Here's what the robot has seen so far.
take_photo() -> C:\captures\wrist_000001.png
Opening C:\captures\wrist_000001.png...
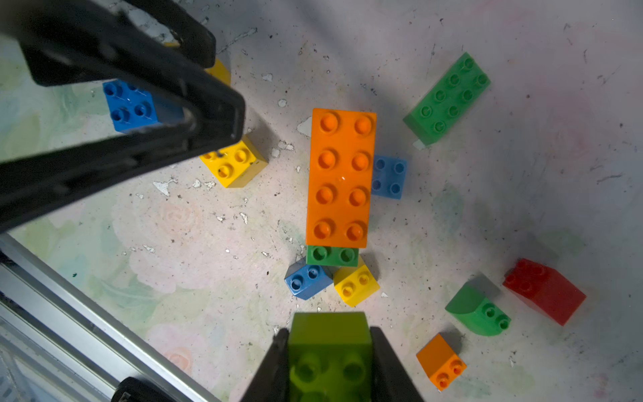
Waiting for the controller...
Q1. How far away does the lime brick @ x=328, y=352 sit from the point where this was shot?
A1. 8 centimetres.

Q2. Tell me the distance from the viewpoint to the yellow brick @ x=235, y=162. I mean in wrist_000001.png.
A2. 16 centimetres.

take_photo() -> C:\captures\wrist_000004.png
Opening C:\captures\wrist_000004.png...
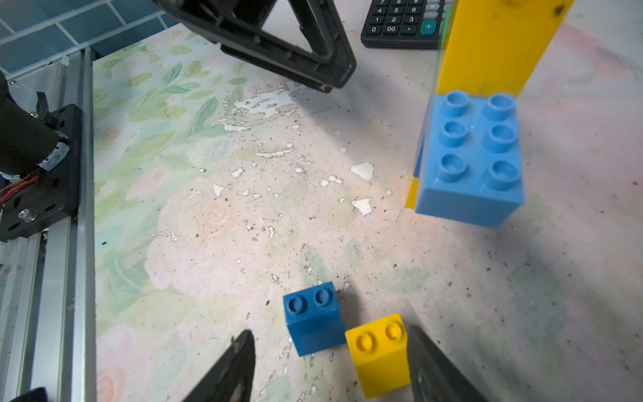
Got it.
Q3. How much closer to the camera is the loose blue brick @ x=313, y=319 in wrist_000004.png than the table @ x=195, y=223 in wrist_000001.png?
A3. 8 centimetres.

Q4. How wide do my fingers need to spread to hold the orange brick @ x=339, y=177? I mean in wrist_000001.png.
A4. 3 centimetres.

